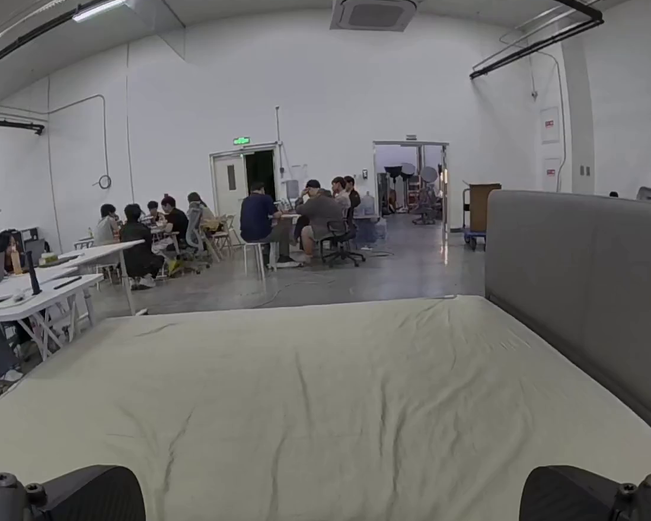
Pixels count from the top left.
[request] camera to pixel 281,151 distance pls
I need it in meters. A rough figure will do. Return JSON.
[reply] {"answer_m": 6.98}
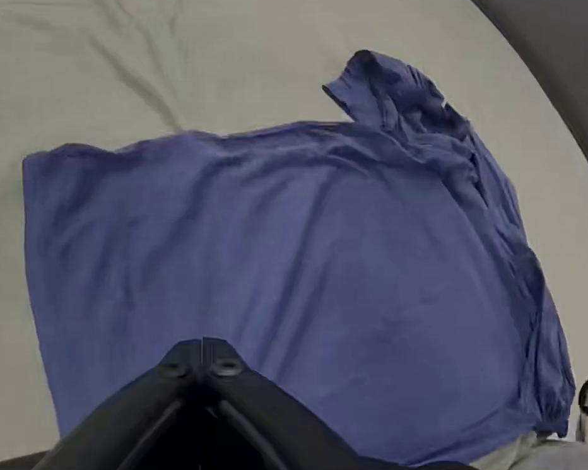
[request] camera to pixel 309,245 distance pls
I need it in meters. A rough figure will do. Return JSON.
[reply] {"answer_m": 0.30}
